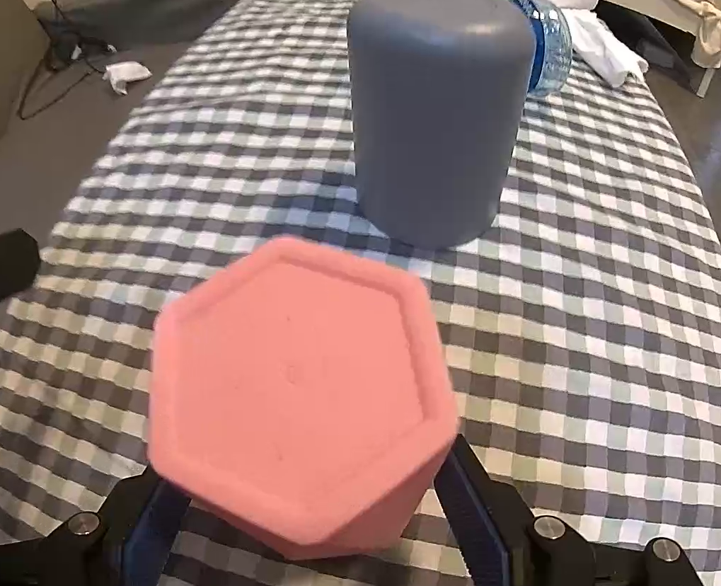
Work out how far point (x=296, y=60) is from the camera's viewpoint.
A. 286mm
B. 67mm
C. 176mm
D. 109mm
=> A
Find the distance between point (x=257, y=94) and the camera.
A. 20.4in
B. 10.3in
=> B
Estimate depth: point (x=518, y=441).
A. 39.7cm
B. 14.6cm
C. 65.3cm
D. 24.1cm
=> B
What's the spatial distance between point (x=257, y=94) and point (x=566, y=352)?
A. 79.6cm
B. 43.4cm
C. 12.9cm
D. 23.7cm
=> D
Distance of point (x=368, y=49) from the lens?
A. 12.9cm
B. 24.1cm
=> A
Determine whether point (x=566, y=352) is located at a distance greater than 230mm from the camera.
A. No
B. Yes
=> A
